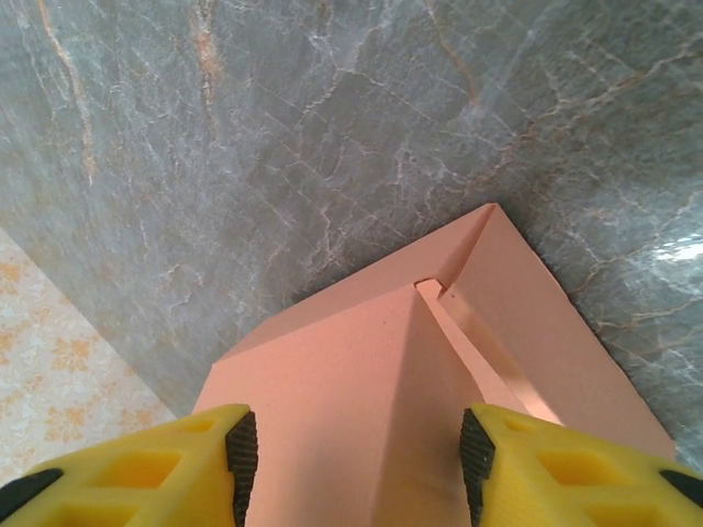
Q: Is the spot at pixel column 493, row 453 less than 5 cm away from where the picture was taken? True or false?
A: false
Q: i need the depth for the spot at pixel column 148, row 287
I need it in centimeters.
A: around 34.5 cm
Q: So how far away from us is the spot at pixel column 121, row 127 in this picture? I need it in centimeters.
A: around 22.3 cm
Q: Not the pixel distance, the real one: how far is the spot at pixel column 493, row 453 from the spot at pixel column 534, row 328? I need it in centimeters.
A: around 4.7 cm
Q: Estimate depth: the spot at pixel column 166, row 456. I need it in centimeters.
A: around 7.0 cm
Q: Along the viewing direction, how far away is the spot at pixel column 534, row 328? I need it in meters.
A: around 0.111 m
